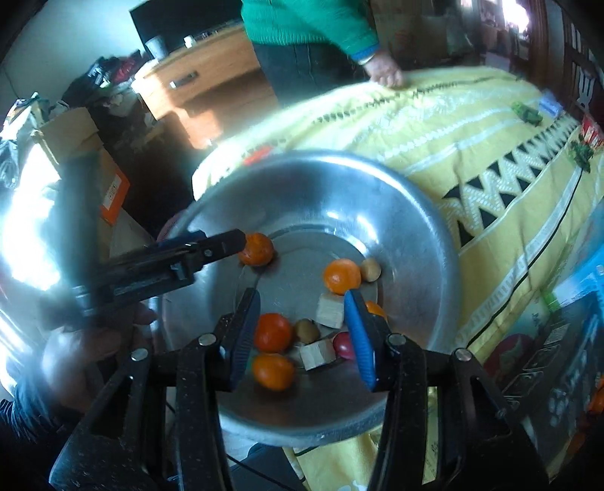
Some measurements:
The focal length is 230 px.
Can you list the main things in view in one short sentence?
I can see a metal bowl holding round orange, red and brown items and pale blocks, a yellow patterned cloth, a wooden drawer unit, a person in a green top, and black grippers.
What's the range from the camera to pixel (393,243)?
About 22.6 cm
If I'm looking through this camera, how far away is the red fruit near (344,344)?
About 19.0 cm
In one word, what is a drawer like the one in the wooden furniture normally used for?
Storage
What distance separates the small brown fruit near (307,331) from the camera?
About 20.7 cm
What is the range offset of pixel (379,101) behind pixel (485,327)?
About 27.9 cm
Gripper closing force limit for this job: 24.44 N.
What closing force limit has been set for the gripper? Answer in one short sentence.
The gripper's closing force limit is 24.44 N.
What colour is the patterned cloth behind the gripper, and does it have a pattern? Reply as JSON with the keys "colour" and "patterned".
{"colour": "yellow", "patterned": true}
